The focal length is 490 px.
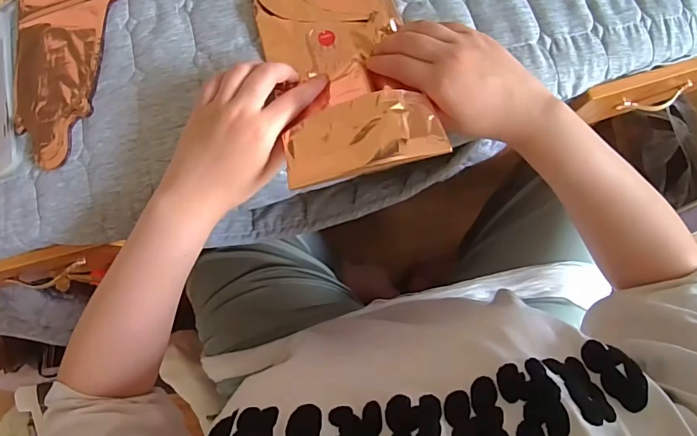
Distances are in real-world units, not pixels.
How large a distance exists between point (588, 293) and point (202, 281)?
509 mm

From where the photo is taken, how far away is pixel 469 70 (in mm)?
354

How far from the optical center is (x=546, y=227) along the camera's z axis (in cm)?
60.3

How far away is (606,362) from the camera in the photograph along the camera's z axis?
0.898ft

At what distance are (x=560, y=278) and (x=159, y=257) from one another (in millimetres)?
463

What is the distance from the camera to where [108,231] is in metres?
0.437

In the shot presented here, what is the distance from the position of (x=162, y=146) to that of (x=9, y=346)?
0.985m

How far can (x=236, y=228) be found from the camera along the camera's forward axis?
544 mm

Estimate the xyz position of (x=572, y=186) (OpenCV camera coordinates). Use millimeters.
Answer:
(185, -22, 372)

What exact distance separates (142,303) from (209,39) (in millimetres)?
251

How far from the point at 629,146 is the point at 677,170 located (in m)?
0.129

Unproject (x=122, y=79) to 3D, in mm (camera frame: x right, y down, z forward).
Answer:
(-218, -134, 425)

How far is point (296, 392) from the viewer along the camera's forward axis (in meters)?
0.321

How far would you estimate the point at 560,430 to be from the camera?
23.0cm

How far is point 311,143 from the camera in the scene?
1.223 ft

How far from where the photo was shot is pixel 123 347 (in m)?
0.373

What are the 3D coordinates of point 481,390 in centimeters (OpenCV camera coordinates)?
(8.4, 10.6, 28.2)
